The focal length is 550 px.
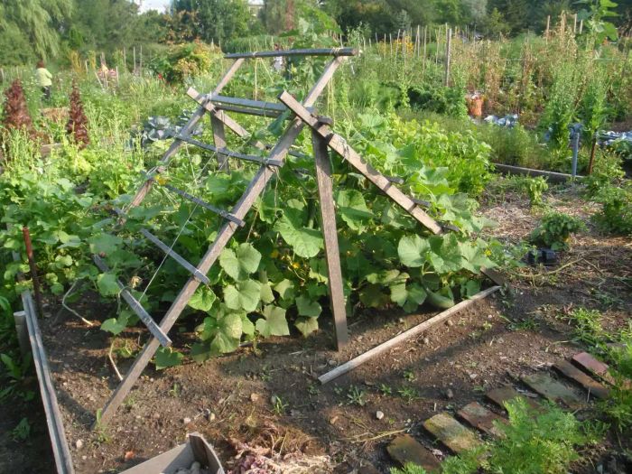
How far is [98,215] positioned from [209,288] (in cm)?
156

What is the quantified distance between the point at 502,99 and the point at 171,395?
33.0 ft

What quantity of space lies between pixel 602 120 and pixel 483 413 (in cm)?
587

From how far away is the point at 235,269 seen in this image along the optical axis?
293cm

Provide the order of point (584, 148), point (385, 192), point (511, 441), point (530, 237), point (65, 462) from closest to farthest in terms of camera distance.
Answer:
point (511, 441) → point (65, 462) → point (385, 192) → point (530, 237) → point (584, 148)

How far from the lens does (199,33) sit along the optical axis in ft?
132

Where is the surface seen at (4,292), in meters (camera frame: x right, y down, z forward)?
(-2.38, 0.43, 4.23)

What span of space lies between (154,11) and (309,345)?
1836 inches

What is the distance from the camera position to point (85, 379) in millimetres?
3100

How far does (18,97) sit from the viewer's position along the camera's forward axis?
7.83 metres

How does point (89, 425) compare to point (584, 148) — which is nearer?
point (89, 425)

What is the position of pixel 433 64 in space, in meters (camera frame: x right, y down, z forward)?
(2.70, -3.95, 12.72)

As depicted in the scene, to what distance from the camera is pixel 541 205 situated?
522 cm

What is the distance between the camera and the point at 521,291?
12.3ft

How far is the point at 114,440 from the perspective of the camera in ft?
8.73

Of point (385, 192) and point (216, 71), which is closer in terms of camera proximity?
point (385, 192)

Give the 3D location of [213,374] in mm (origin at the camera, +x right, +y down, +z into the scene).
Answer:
(-572, 766, 3098)

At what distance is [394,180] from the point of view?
125 inches

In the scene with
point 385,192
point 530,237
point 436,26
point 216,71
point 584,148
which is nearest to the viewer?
point 385,192

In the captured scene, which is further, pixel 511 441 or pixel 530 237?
pixel 530 237

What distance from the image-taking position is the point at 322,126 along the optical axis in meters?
2.85

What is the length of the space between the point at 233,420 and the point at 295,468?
1.65 ft

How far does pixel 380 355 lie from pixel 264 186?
119 cm
